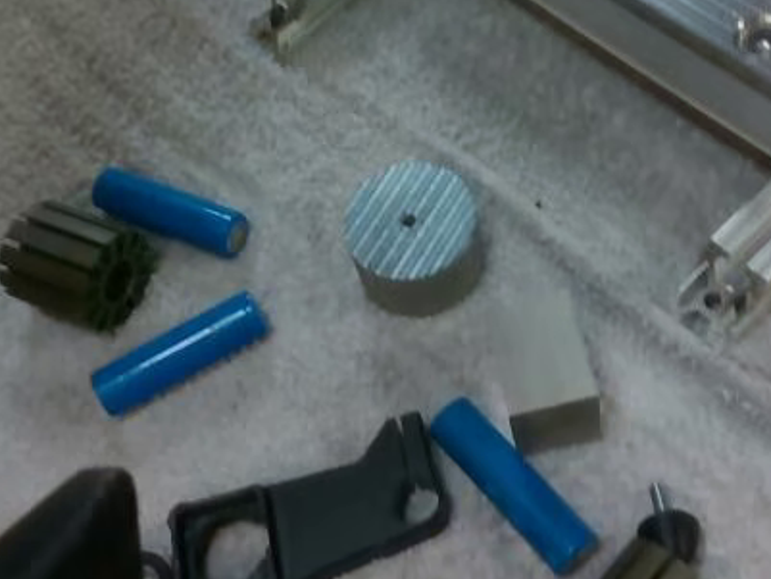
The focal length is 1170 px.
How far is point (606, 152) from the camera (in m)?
0.46
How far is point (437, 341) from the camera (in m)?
0.43
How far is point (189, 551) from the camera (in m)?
0.39
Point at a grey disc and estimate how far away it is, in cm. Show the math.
Position in the image: (410, 224)
Edges: (401, 164), (426, 314)
Span in the image = sqrt((426 - 401)**2 + (314 - 164)**2) = 152 px
Physical span ~ 5.7 cm
Distance from the camera = focal length * physical span / span in the image = 1170 * 5.7 / 152 = 43.9 cm
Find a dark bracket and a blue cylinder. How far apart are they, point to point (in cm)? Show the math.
Dark bracket: pixel (350, 516), depth ~ 38.7 cm
Blue cylinder: pixel (547, 522), depth ~ 37.3 cm
Difference in the image plane ~ 6.3 cm
Depth difference = 38.7 - 37.3 = 1.4 cm
Distance = sqrt(difference in the image plane**2 + depth difference**2) = sqrt(6.3**2 + 1.4**2) = 6.5 cm
